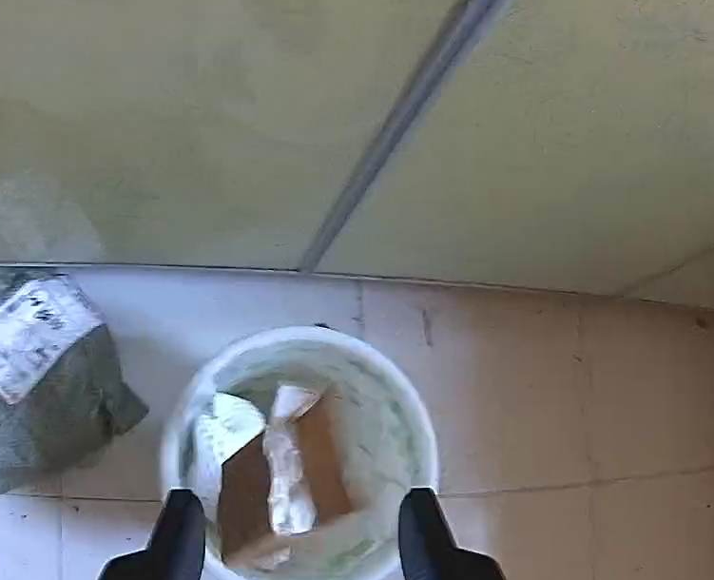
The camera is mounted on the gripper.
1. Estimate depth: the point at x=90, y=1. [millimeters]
That's 198 mm.
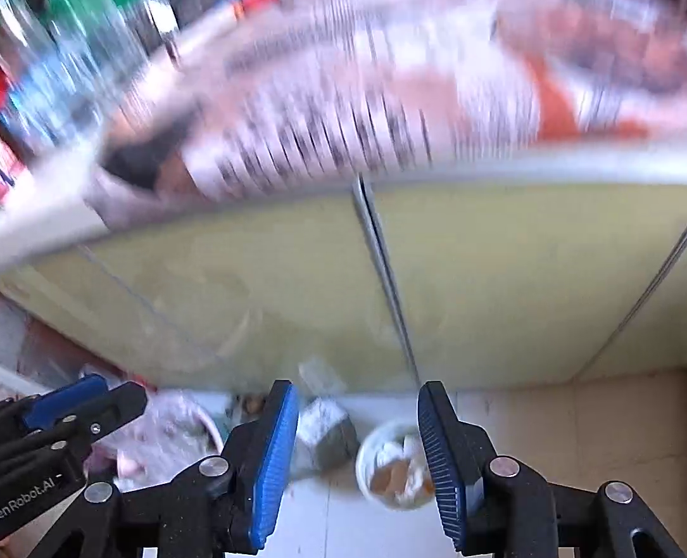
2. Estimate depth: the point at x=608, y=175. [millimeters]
That's 236 mm.
